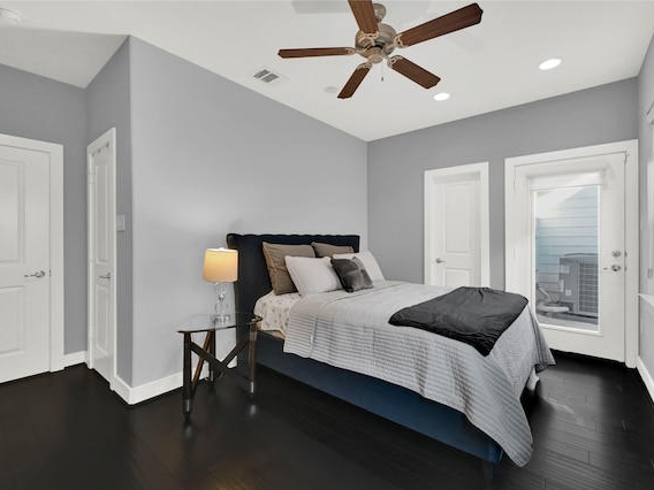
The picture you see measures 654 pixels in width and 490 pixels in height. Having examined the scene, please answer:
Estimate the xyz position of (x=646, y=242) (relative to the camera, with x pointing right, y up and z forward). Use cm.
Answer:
(275, 3, 273)

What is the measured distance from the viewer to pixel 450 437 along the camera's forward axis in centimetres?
179

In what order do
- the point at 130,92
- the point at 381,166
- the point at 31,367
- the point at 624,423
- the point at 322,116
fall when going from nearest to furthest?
1. the point at 624,423
2. the point at 130,92
3. the point at 31,367
4. the point at 322,116
5. the point at 381,166

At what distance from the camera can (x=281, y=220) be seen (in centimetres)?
374

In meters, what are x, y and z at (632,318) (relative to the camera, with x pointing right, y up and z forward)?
(2.93, -0.70, 3.04)

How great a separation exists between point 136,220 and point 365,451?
2264mm

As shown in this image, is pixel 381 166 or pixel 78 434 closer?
pixel 78 434

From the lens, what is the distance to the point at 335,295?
110 inches

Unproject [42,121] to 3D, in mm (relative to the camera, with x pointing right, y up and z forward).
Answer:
(-2646, 1153, 3117)

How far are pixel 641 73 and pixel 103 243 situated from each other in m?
5.11

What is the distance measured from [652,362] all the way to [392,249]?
9.76ft

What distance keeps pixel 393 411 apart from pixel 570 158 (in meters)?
3.21

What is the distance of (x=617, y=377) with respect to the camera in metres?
2.85

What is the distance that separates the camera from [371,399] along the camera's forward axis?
2170 millimetres

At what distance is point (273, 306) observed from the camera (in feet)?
9.34

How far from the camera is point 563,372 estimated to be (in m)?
2.99

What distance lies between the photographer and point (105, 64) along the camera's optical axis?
9.60ft

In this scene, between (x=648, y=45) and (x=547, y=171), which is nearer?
(x=648, y=45)

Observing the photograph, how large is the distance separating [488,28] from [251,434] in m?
3.29

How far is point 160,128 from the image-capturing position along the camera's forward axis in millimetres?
2679

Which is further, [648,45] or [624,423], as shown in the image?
[648,45]

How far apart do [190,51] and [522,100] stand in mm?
3413

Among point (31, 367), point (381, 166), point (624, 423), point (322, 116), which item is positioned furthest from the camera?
point (381, 166)
